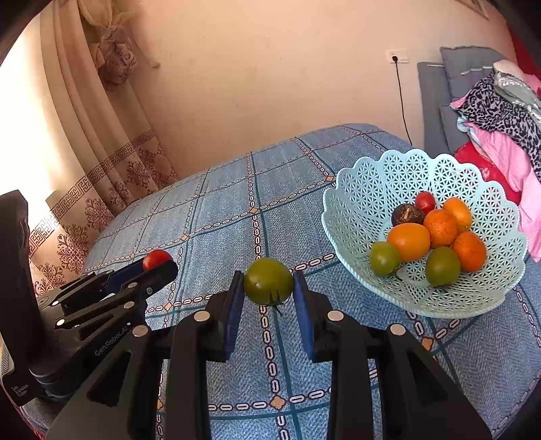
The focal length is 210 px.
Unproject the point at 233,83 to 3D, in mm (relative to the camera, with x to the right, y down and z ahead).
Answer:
(-184, -742, 909)

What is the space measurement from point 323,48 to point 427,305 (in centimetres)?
123.9

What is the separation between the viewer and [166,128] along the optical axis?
1.006m

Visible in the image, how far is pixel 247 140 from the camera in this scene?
1.122 m

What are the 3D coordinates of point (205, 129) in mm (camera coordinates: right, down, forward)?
(-357, -528, 1053)

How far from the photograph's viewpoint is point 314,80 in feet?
3.039

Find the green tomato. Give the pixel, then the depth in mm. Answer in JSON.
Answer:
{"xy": [268, 281], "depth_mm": 110}

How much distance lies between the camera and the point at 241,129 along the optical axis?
107.7 centimetres

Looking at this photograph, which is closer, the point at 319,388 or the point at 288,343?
the point at 319,388

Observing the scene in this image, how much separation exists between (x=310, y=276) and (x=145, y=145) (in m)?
1.144

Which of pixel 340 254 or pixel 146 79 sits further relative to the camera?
pixel 146 79

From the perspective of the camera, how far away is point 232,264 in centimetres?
25.5

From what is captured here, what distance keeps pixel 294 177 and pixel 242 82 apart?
89.1cm

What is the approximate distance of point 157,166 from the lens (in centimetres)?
103.5

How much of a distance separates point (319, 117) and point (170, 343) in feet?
4.065

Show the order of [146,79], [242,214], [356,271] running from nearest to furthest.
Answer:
[356,271], [242,214], [146,79]

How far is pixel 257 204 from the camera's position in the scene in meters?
0.329

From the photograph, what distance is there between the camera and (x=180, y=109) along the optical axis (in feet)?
3.135
